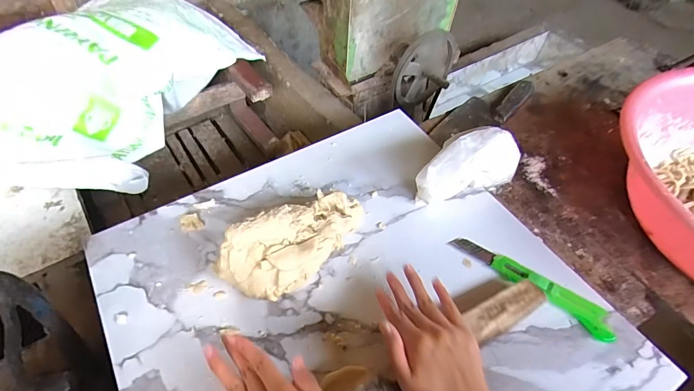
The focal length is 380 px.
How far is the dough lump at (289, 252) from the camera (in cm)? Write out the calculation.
Edge pixels: (218, 275), (364, 211)
Actual size parallel to the image plane ≈ 18.5 cm
Apparent size = sqrt((364 - 218)^2 + (275 - 211)^2) = 159 px
Distance from the camera = focal length * actual size / apparent size = 380 * 18.5 / 159 = 44.2 cm
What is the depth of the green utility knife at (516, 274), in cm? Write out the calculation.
Edge pixels: (457, 238), (616, 340)
Actual size parallel to the image plane ≈ 22.3 cm
Apparent size = sqrt((616 - 457)^2 + (340 - 238)^2) = 189 px
Distance from the camera = focal length * actual size / apparent size = 380 * 22.3 / 189 = 44.8 cm
